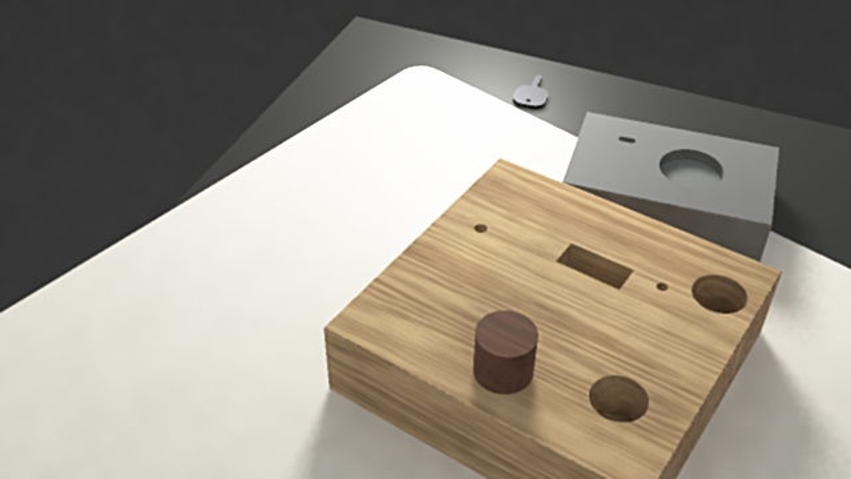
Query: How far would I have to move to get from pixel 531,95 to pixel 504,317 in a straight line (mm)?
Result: ~315 millimeters
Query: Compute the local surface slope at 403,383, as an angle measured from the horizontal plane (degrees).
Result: ~90°
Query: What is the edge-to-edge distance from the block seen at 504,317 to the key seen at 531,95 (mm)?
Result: ~130 millimeters
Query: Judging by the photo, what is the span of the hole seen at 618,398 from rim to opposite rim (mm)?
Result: ~29 millimeters
